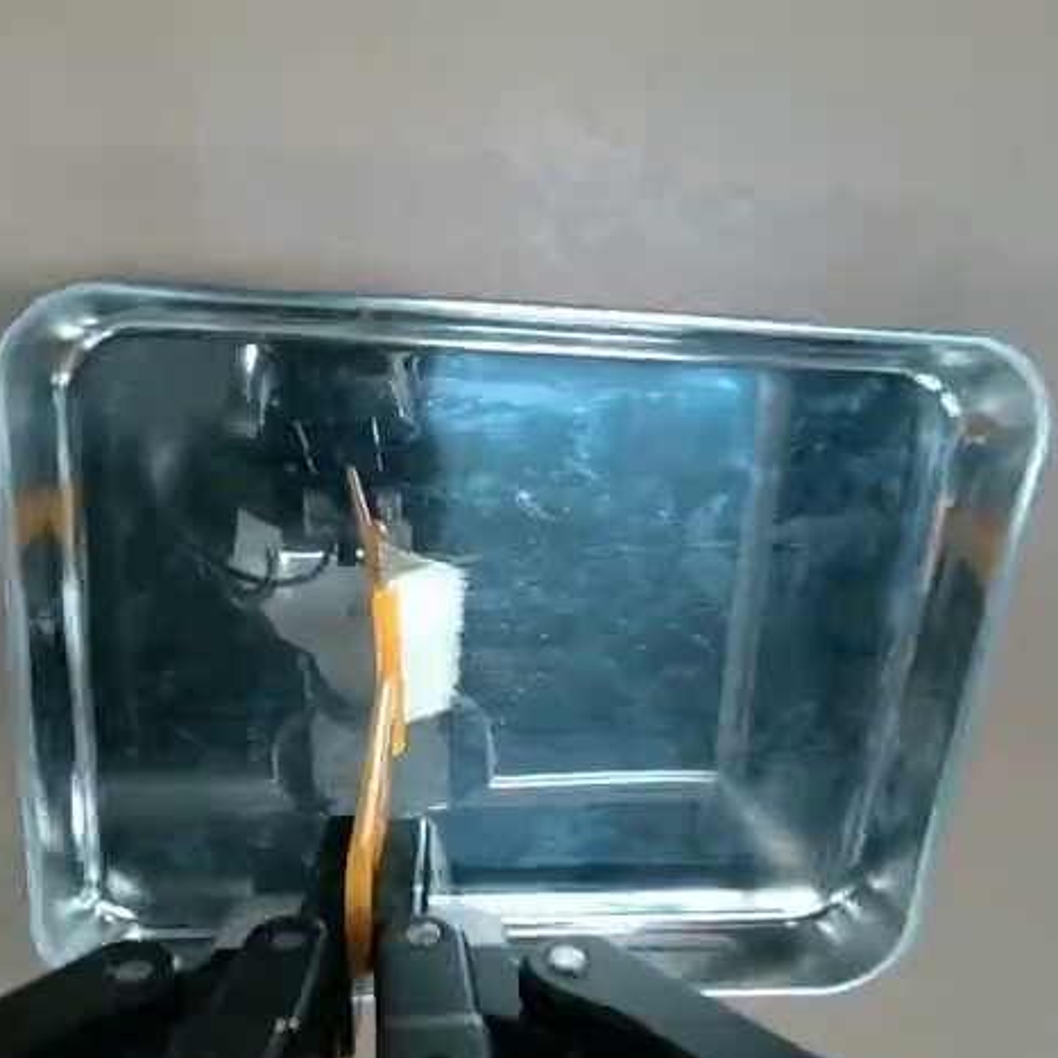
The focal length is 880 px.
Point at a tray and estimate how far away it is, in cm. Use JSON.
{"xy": [732, 533], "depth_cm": 25.3}
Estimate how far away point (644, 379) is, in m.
0.237
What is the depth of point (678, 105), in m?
0.221
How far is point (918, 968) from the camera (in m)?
0.309
